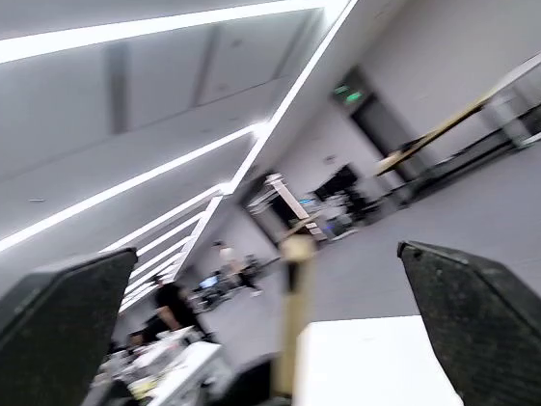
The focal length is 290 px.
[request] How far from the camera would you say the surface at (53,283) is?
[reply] roughly 62 mm
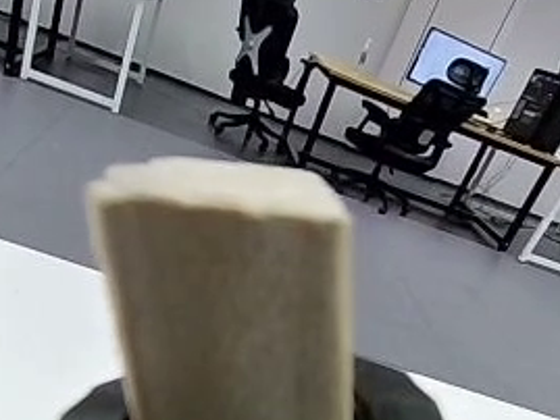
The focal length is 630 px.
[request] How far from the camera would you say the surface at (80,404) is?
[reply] roughly 69 mm
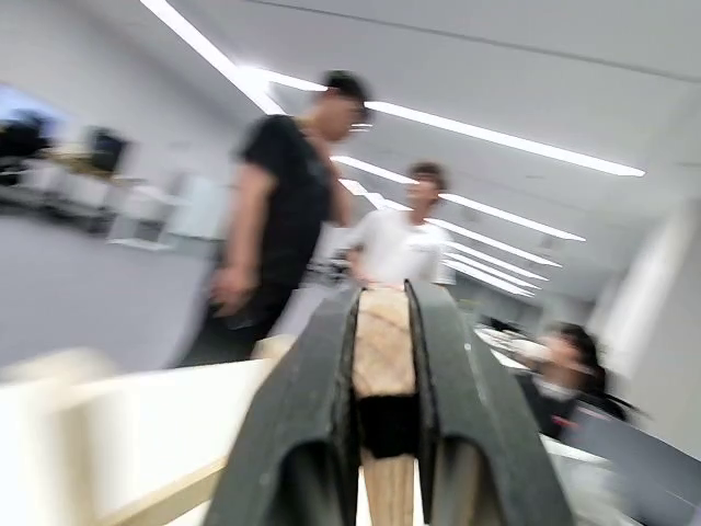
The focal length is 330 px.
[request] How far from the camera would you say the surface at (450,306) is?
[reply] roughly 73 mm
